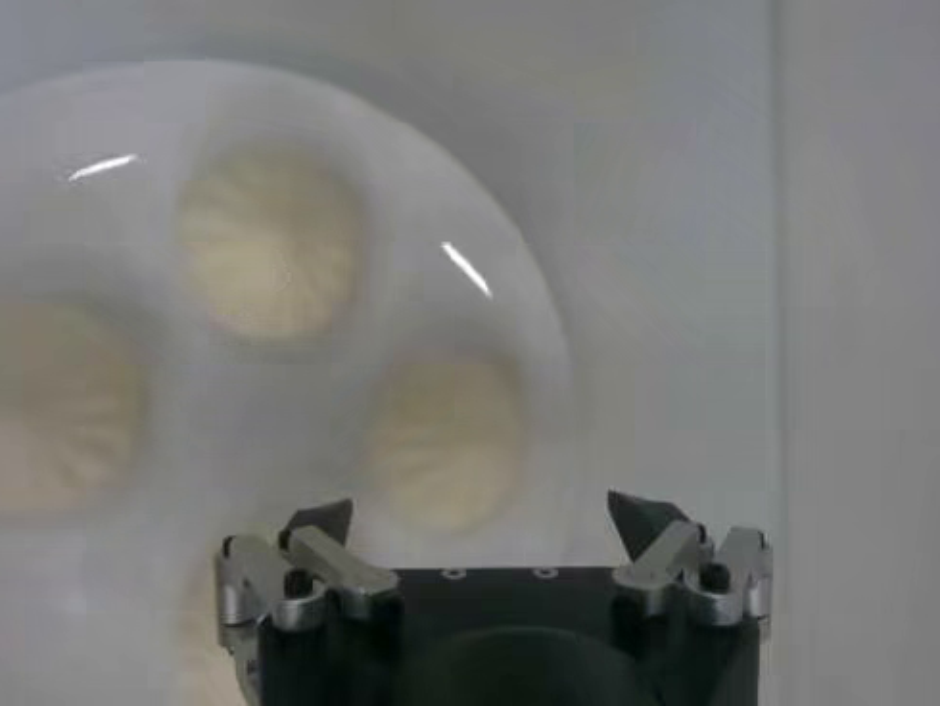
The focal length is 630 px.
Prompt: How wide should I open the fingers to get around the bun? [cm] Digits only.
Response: 7.9

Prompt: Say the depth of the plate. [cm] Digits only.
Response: 23.9

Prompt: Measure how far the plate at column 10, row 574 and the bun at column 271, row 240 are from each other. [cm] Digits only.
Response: 16.7

